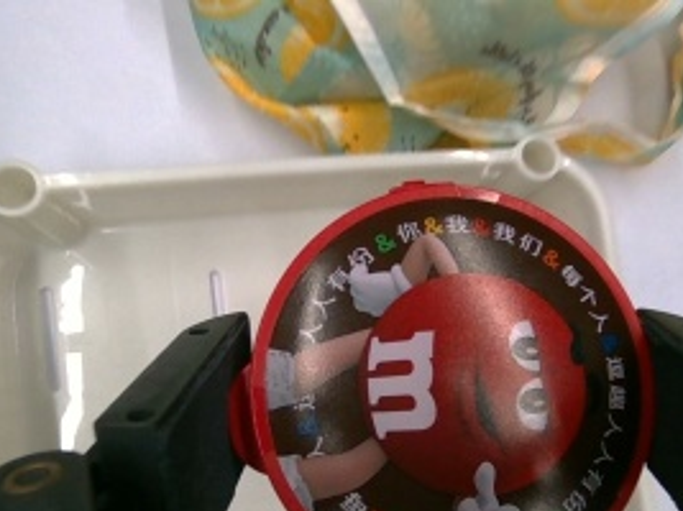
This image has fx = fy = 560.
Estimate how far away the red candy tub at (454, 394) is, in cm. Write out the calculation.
True size ≈ 6.1 cm
Edges: (254, 393), (651, 393)
Size in the image = 651 − 254 = 397 px
Depth = focal length × true size / size in the image = 560 × 6.1 / 397 = 8.6 cm
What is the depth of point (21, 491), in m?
0.061
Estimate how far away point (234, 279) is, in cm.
20.2
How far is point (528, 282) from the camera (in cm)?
8.5
